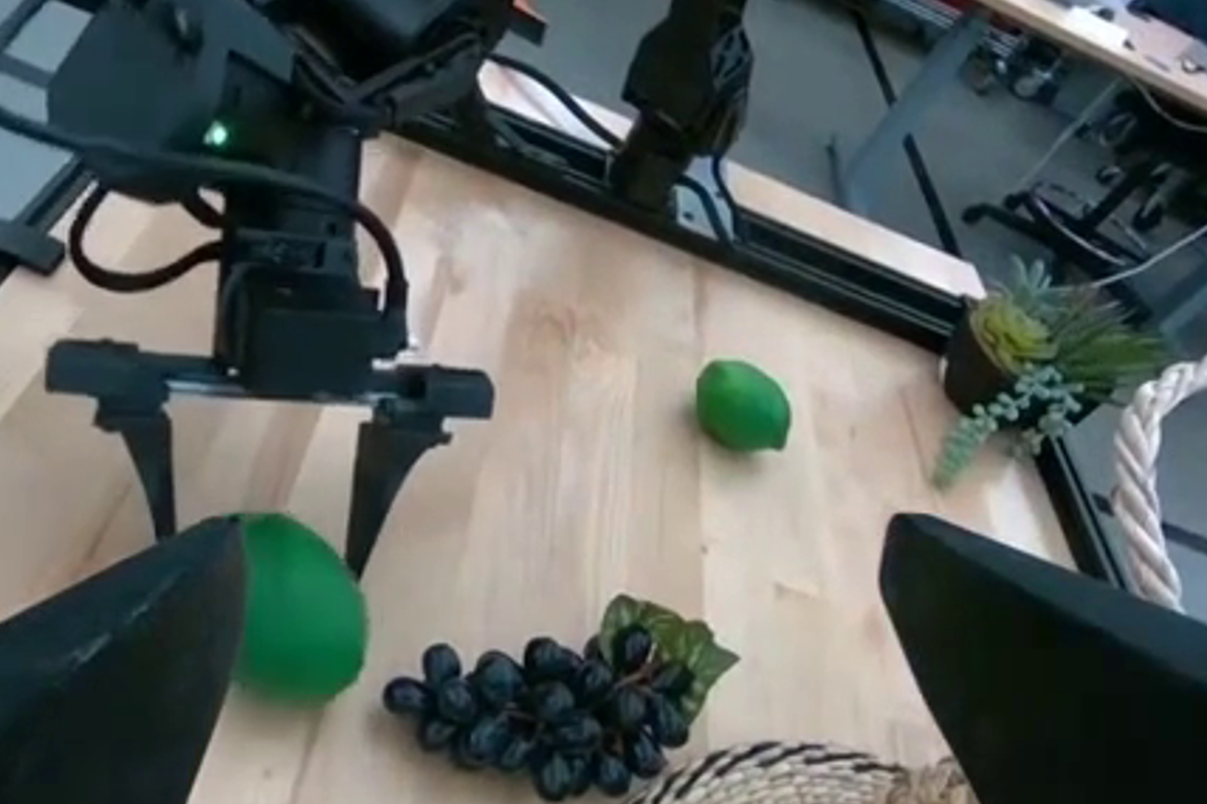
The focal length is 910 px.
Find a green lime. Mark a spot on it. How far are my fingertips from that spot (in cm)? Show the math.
Where the fingertips would meet: pixel (562, 550), depth ≈ 10.9 cm
Green lime: pixel (743, 407), depth ≈ 56.8 cm
Ahead = object depth - fingertip depth = 56.8 - 10.9 = 45.9 cm
Right of the fingertips ≈ 15.7 cm
Down from the fingertips ≈ -1.1 cm
Total distance = sqrt(ahead^2 + right^2 + down^2) = sqrt(45.9^2 + 15.7^2 + (-1.1)^2) = 48.5 cm
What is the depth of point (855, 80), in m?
3.442
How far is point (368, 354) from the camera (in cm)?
32.8
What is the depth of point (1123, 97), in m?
2.890
